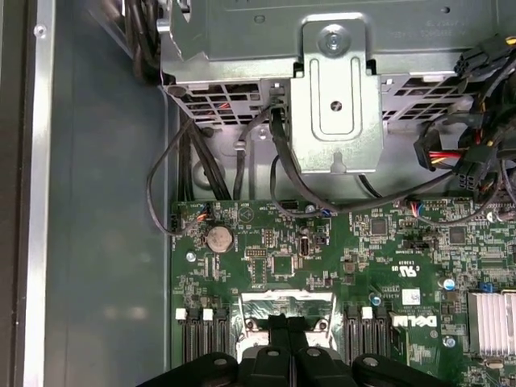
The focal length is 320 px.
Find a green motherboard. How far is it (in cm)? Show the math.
Location: (389, 280)
Opposite edges: (171, 276), (469, 296)
Apparent size = sqrt((469 - 171)^2 + (296 - 276)^2) = 299 px
True size: about 22.8 cm
Depth = focal length * true size / apparent size = 320 * 22.8 / 299 = 24.4 cm
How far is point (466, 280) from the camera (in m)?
0.236
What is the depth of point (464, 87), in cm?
18.1
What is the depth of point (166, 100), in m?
0.253
